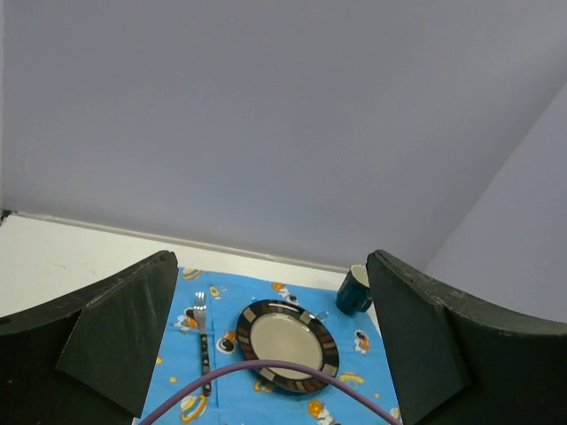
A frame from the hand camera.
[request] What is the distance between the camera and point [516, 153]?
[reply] 37.9 in
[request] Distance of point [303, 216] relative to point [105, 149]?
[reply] 19.4 in
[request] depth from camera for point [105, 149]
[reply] 28.1 in
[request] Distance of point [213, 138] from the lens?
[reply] 29.7 in
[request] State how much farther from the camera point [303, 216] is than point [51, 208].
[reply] 6.8 in
